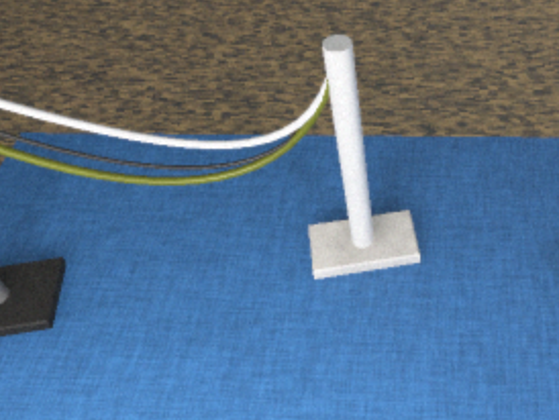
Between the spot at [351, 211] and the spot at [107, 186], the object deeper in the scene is the spot at [107, 186].
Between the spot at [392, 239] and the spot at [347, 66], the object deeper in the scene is the spot at [392, 239].
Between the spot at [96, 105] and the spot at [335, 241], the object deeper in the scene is the spot at [96, 105].
